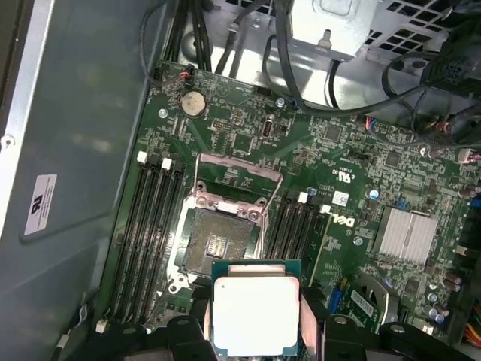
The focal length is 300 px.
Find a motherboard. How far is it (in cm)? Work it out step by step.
Location: (370, 210)
Endpoints: (124, 189), (453, 266)
Size in pixels = √((453 − 124)² + (266 − 189)²) = 338 px
Real size ≈ 30.6 cm
Depth = focal length × real size / size in pixels = 300 × 30.6 / 338 = 27.2 cm
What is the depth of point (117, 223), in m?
0.26
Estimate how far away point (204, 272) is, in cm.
26.1
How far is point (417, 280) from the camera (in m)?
0.27
